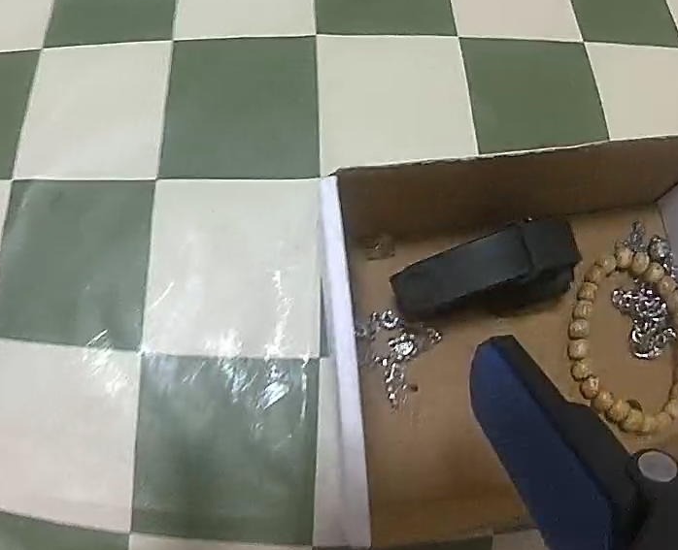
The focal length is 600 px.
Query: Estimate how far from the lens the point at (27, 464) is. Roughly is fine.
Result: 23 cm
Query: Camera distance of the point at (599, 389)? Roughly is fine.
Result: 25 cm
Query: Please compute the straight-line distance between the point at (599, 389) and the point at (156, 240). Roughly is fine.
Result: 21 cm
